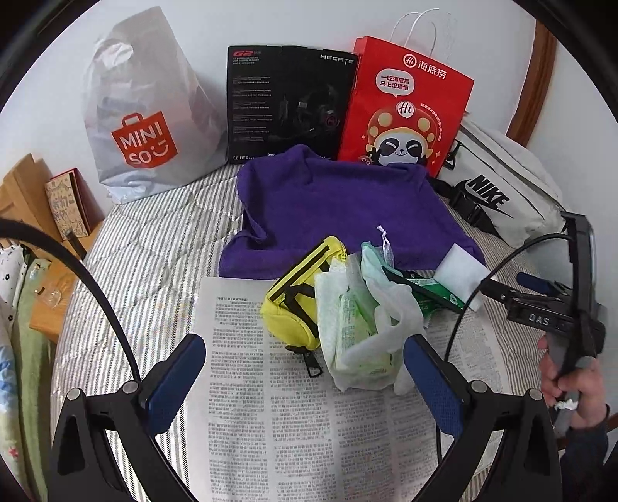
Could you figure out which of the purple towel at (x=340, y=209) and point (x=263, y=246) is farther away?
The purple towel at (x=340, y=209).
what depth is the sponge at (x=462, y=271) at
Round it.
25 cm.
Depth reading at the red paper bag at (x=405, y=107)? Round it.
33 cm.
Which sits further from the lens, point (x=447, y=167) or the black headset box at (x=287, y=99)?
Point (x=447, y=167).
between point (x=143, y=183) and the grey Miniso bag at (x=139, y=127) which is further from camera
Point (x=143, y=183).
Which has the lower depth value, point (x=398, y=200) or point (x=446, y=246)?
Point (x=446, y=246).
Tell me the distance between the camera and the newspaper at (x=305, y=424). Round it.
18 cm.
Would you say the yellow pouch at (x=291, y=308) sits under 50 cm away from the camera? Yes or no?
Yes.
